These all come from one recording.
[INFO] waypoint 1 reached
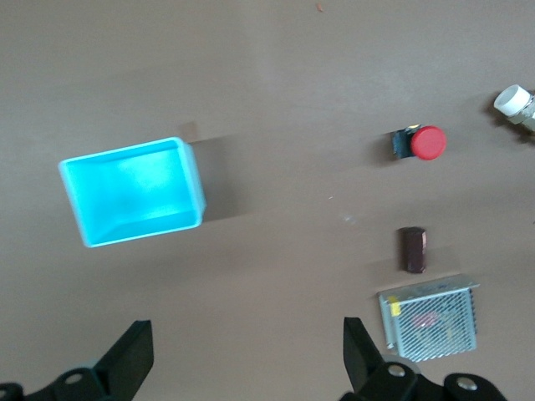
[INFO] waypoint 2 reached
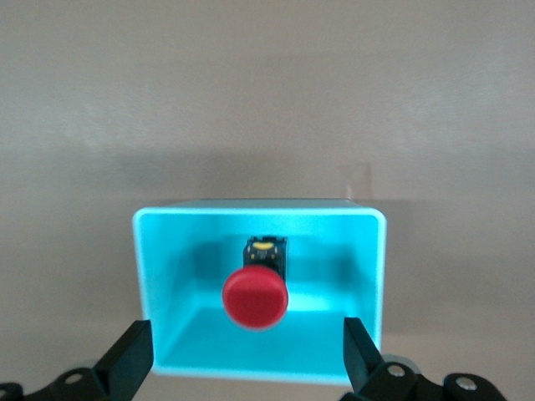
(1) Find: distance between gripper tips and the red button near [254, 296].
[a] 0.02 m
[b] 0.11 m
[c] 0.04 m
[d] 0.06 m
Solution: a
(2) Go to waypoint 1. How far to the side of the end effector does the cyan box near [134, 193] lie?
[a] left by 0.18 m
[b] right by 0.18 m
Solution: a
